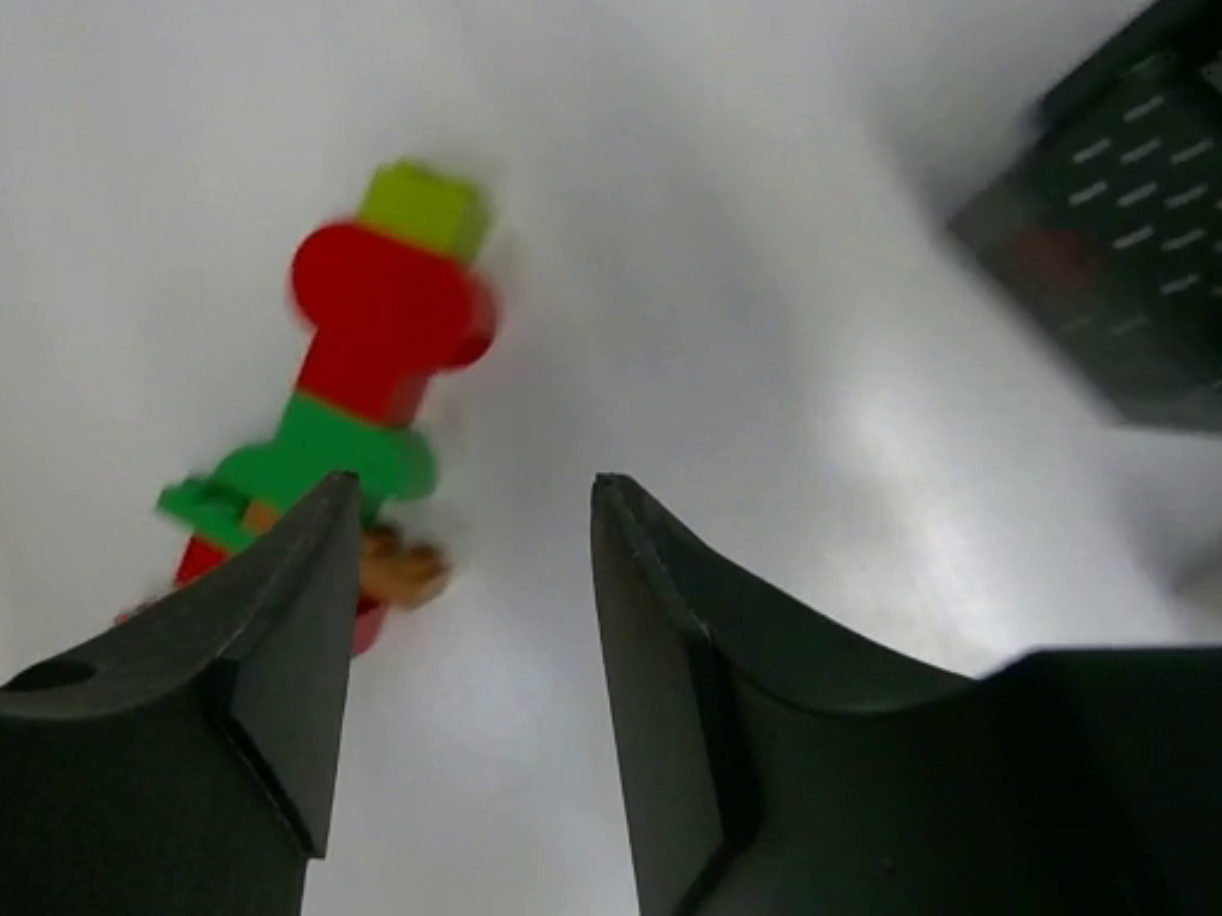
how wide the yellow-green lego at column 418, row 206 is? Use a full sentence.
The span of the yellow-green lego at column 418, row 206 from edge to edge is 2.3 cm.
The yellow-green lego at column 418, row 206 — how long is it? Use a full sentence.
Judging from the image, the yellow-green lego at column 418, row 206 is about 3.9 cm long.
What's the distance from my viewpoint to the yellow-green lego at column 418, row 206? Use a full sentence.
The camera is separated from the yellow-green lego at column 418, row 206 by 29.1 cm.
